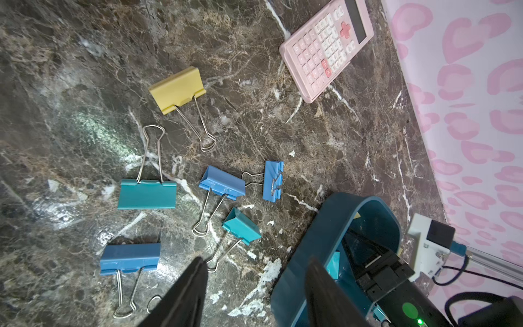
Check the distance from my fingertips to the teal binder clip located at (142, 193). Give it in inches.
From the fingertips, the distance to the teal binder clip located at (142, 193) comes to 5.7 in.
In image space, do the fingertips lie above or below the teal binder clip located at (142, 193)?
In the camera image, the fingertips are below the teal binder clip located at (142, 193).
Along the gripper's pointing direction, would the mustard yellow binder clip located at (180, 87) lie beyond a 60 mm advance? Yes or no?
Yes.
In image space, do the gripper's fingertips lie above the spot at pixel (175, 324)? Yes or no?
Yes.
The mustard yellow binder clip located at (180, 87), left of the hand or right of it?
Relative to my fingers, the mustard yellow binder clip located at (180, 87) is on my left.
